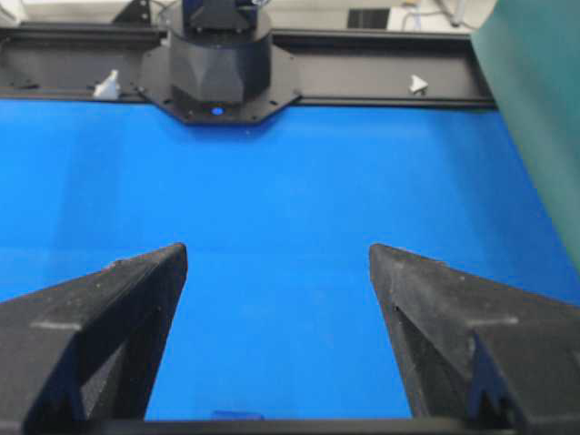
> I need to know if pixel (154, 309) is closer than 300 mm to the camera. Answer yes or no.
yes
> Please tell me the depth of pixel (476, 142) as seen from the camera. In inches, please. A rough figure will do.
28 in
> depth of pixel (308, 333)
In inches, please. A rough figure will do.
20 in
